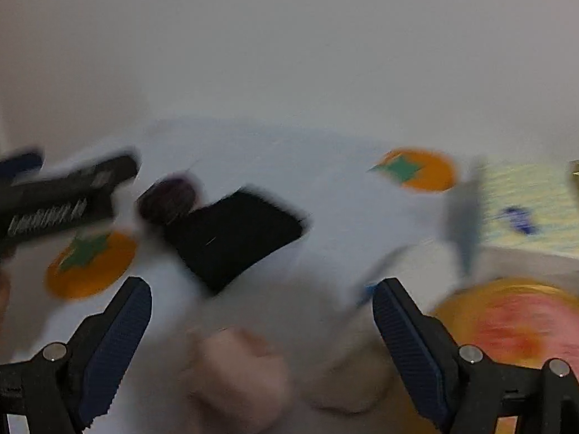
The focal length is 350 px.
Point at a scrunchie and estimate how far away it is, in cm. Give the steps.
Pixel: (169, 197)
Endpoints: (142, 219), (193, 182)
Size in pixels = sqrt((193 - 142)**2 + (219 - 182)**2) = 63 px
True size ~ 5.0 cm
Depth = focal length * true size / size in pixels = 350 * 5.0 / 63 = 27.8 cm
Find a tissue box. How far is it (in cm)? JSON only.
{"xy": [530, 225], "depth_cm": 15.5}
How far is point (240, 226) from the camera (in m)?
0.245
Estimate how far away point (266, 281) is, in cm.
21.8
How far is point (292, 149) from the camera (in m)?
0.391
